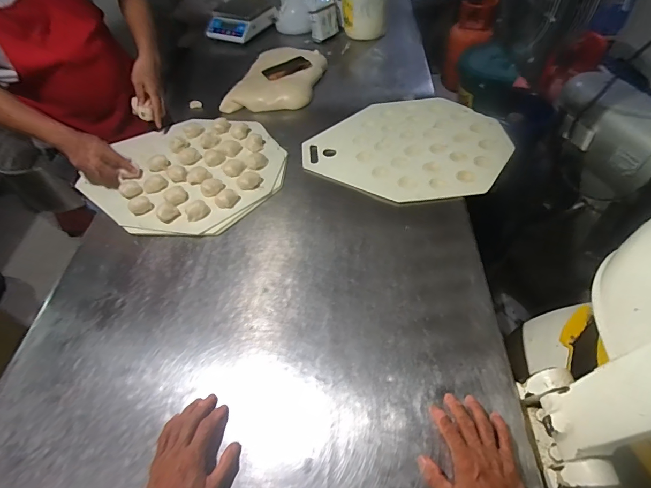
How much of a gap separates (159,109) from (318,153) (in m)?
0.435

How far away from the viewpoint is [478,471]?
45.8 cm

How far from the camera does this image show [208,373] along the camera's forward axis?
61.0 centimetres

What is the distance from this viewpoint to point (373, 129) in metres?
0.937

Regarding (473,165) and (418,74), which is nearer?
(473,165)

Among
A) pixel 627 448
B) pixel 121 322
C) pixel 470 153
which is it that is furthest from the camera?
pixel 470 153

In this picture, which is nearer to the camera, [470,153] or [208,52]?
[470,153]

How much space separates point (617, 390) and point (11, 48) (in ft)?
3.688

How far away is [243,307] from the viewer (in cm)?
67.7

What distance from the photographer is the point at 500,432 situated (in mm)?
499

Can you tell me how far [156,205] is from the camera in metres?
0.836

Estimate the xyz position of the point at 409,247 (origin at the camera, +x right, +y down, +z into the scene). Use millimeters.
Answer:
(170, 7, 721)

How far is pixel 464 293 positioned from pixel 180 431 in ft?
1.651

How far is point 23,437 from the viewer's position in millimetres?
577

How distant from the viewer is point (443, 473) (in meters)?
0.471

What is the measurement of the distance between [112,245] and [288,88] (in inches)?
25.42

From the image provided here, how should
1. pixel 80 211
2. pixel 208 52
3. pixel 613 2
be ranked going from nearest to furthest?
pixel 208 52
pixel 80 211
pixel 613 2

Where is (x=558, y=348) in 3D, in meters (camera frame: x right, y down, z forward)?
(0.418, 0.187, 0.634)

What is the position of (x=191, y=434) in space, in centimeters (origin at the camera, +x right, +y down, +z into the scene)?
(-18.5, 26.4, 51.5)

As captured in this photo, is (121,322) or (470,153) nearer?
(121,322)

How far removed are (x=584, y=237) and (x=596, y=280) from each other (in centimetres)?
80.5

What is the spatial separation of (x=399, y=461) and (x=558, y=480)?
20.4 centimetres

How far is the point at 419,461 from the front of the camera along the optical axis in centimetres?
49.0
